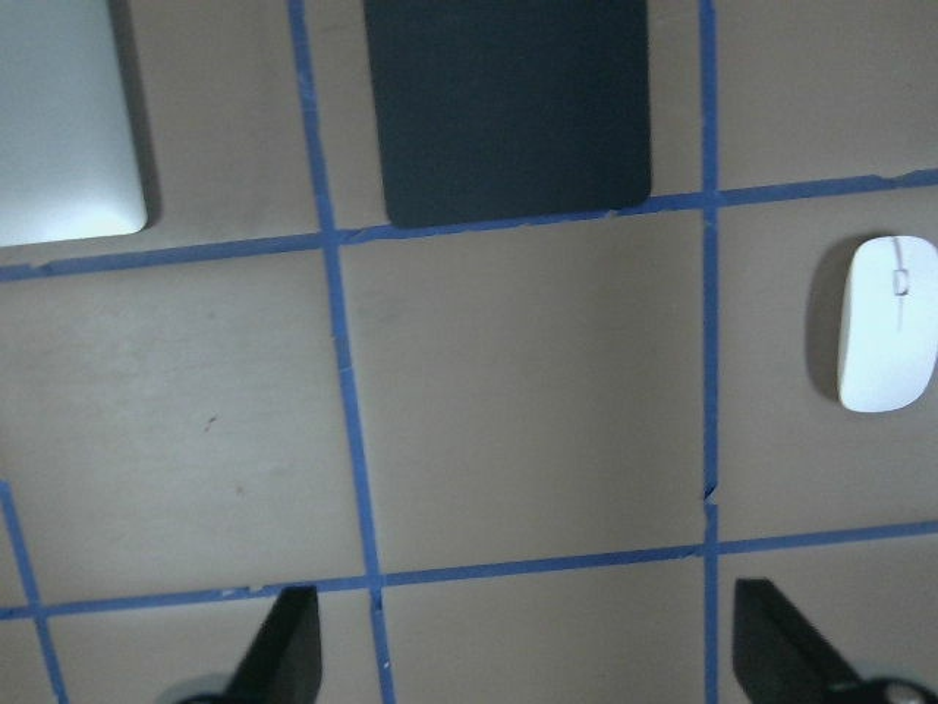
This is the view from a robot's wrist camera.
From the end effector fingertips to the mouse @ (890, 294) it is 15 inches.
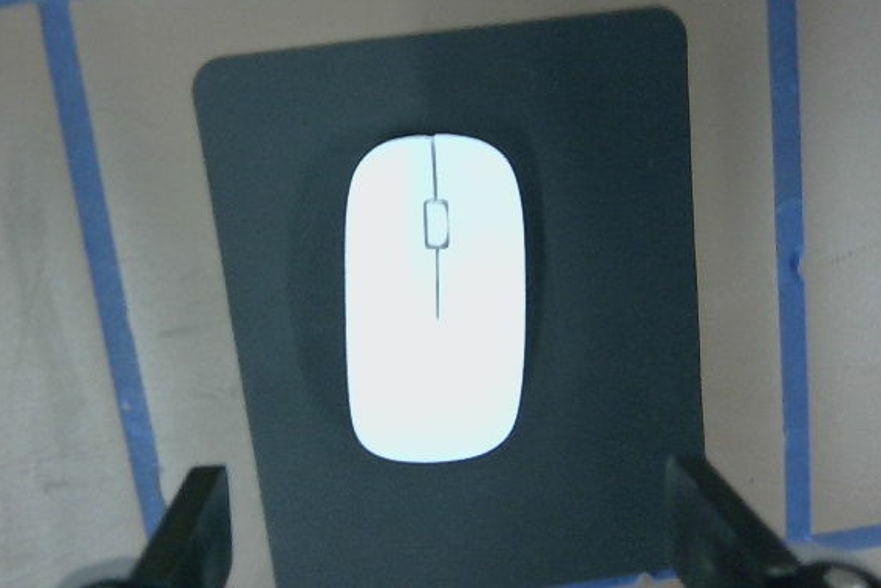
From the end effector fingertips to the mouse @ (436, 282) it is 3 inches.
